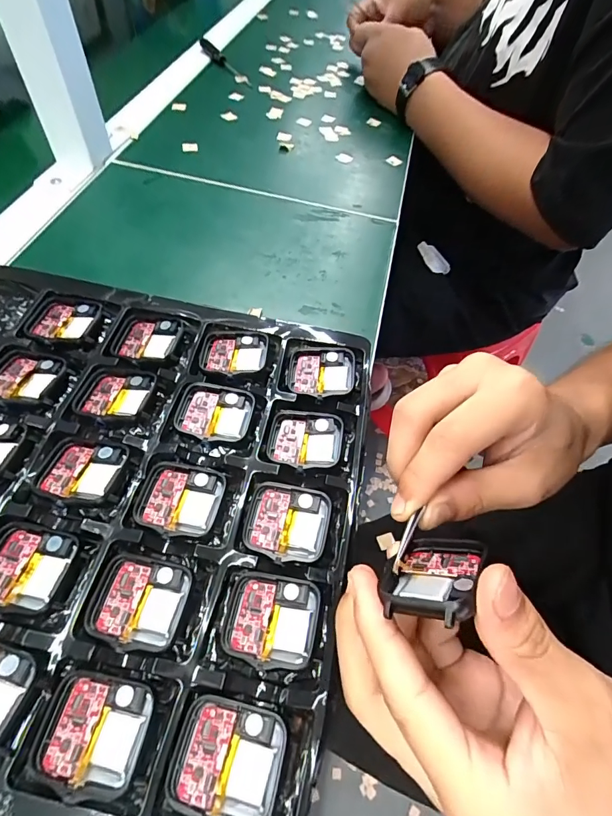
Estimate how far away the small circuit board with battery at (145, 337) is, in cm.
27.3
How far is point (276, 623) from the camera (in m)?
0.190
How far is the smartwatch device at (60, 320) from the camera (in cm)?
27.5
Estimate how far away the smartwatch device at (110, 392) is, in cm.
24.7
